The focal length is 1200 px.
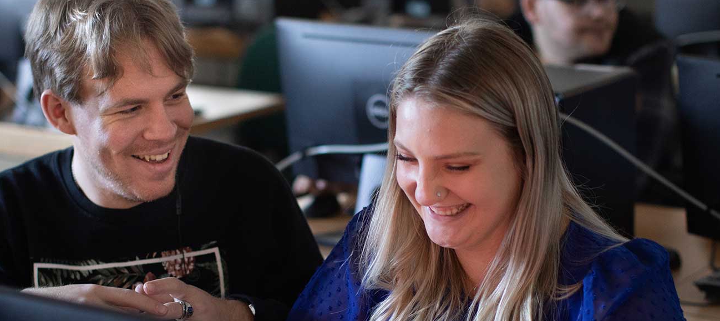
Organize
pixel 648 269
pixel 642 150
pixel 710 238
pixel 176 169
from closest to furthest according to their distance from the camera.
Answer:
1. pixel 648 269
2. pixel 176 169
3. pixel 710 238
4. pixel 642 150

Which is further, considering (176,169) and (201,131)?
(201,131)

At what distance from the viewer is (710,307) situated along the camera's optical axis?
1899 mm

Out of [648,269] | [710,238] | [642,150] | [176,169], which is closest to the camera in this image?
[648,269]

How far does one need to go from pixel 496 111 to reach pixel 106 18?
1.71ft

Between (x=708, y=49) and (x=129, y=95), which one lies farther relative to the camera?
(x=708, y=49)

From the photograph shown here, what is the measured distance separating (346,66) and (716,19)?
1.34m

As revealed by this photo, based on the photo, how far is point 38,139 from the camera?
275 centimetres

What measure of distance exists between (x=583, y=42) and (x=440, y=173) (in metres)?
1.64

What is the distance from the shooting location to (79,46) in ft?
5.00

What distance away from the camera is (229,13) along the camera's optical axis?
4515 mm

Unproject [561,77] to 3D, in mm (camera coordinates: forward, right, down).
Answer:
(1907, 320, -131)

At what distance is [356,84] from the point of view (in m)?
2.12

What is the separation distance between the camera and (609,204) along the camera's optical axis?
1.94 metres

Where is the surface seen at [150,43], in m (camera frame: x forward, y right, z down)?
(1.52, -0.27, -0.15)

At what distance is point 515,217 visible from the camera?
4.51ft

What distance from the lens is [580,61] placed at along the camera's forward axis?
9.63ft

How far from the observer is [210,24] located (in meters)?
4.53

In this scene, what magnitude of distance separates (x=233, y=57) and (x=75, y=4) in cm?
287

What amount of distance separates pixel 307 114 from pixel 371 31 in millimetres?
227

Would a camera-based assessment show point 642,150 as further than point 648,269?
Yes

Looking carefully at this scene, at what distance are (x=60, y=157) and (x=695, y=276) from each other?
1062mm

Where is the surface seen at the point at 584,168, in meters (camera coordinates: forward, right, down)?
(1.86, 0.35, 0.01)
